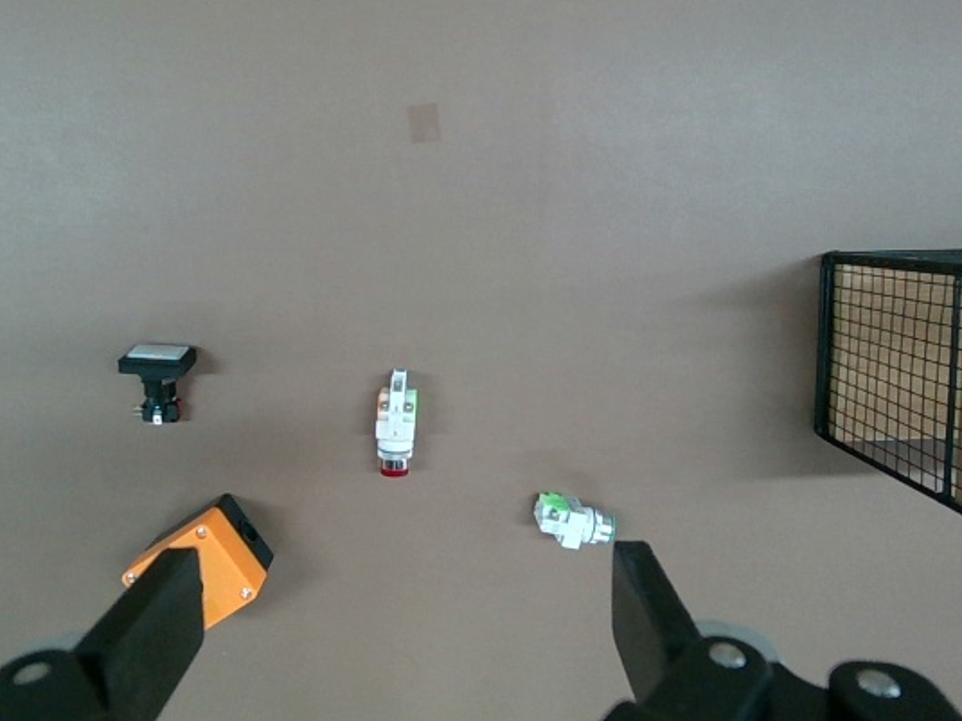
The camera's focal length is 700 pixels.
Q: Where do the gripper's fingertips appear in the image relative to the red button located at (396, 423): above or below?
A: Below
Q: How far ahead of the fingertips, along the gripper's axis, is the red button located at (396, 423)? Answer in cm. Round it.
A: 37 centimetres
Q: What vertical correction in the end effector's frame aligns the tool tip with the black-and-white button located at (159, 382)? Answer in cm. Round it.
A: Down 4 centimetres
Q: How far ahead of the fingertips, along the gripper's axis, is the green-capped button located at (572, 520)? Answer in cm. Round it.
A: 38 centimetres
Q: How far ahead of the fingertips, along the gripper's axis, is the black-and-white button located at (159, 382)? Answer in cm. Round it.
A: 38 centimetres
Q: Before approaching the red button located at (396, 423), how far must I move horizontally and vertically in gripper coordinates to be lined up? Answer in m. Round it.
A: Left 0.04 metres, down 0.07 metres
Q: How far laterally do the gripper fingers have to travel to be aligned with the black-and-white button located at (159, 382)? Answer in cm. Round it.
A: Left 22 centimetres
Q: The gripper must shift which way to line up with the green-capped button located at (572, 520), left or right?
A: Right
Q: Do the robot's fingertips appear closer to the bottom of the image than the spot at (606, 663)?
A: No
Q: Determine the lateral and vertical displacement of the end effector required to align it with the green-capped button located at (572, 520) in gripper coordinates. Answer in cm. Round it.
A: Right 10 centimetres, down 15 centimetres
